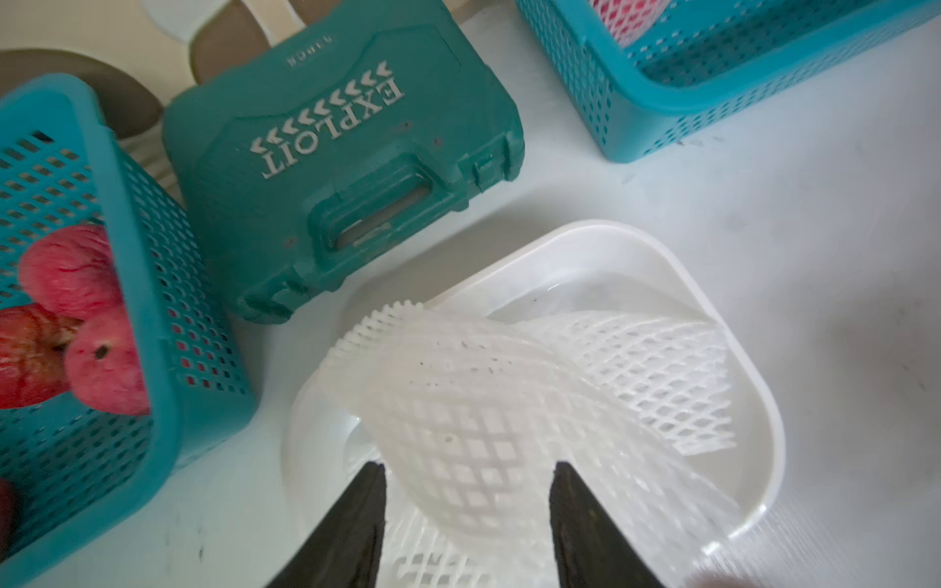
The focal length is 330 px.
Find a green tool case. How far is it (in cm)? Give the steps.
Pixel: (331, 145)
Edges: (194, 231), (477, 55)
Size in pixels = √((477 - 194)² + (231 - 55)²) = 333 px
Real size ≈ 23.5 cm
Distance from the camera = focal length · real size / size in pixels = 330 · 23.5 / 333 = 23.3 cm
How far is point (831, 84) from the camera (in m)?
0.268
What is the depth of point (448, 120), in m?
0.232
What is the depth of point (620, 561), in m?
0.061
